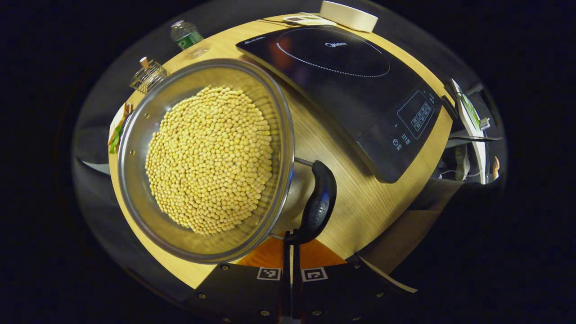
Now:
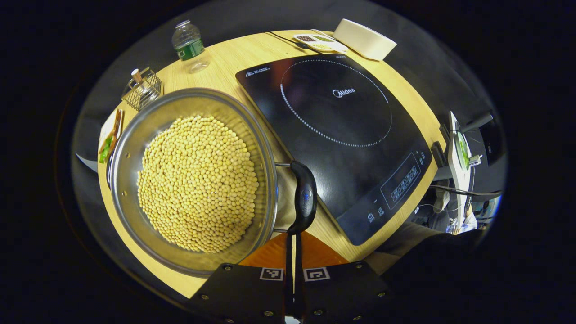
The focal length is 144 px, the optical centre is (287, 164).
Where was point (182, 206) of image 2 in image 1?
[185, 177]
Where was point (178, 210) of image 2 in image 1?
[181, 180]
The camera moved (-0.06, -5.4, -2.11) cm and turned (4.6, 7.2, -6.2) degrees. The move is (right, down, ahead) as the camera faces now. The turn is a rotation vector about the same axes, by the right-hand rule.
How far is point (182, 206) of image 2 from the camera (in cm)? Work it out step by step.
Same point in image 1: (185, 177)
Lens distortion: too large to triangulate
Depth by eye ~ 16.0 cm
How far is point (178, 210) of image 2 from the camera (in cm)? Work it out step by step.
Same point in image 1: (181, 180)
Lens distortion: too large to triangulate
Depth by eye ~ 15.7 cm
